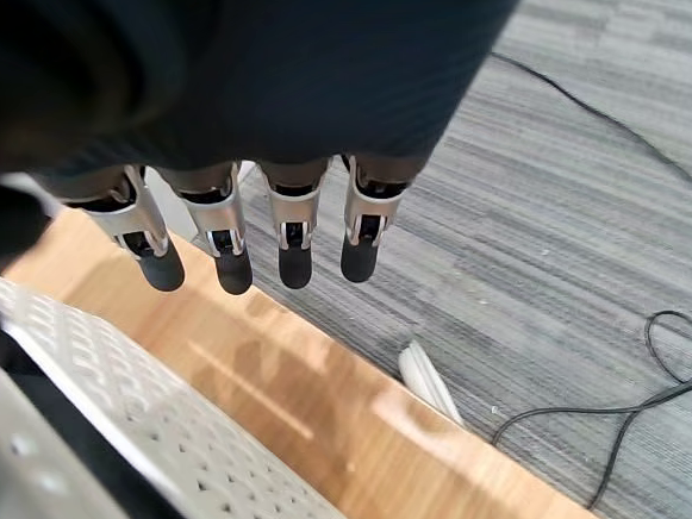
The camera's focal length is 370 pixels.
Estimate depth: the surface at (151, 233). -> 10.8 centimeters.
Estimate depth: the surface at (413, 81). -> 6.3 centimeters.
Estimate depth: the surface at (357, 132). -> 7.2 centimeters.
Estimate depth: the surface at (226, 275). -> 14.0 centimeters.
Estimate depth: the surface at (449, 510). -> 11.5 centimeters.
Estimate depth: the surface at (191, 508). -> 6.8 centimeters.
